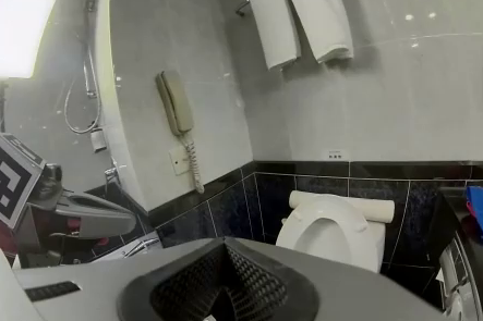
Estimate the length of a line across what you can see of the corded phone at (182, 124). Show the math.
True size: about 35.8 cm
Endpoints: (165, 71), (199, 173)
Size in the image = sqrt((199 - 165)^2 + (173 - 71)^2) = 108 px
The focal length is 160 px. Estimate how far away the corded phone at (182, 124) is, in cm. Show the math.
Distance = focal length * true size / size in the image = 160 * 35.8 / 108 = 53.0 cm
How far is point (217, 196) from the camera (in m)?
0.693
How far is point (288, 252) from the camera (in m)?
0.081
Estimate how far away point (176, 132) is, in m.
0.535
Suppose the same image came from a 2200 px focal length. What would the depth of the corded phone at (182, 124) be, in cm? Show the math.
Distance = focal length * true size / size in the image = 2200 * 35.8 / 108 = 729.3 cm
